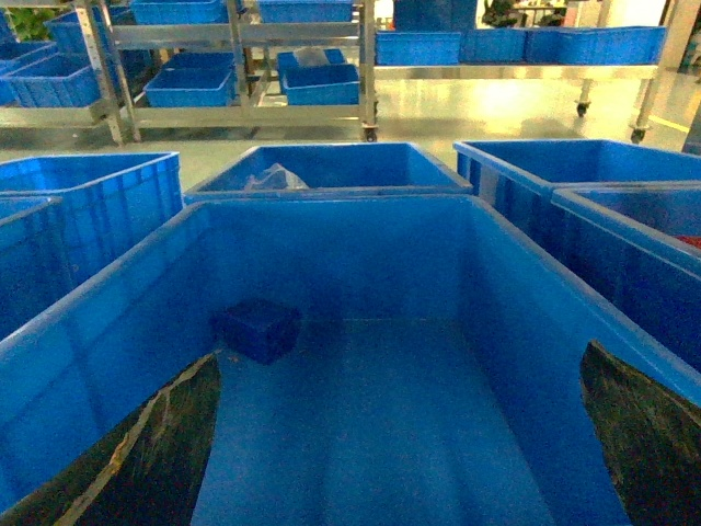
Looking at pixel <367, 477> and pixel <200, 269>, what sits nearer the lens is pixel <367, 477>.
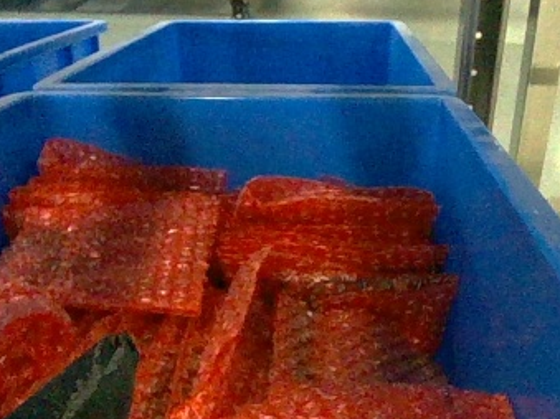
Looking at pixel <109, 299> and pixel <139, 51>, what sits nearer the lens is pixel <109, 299>.
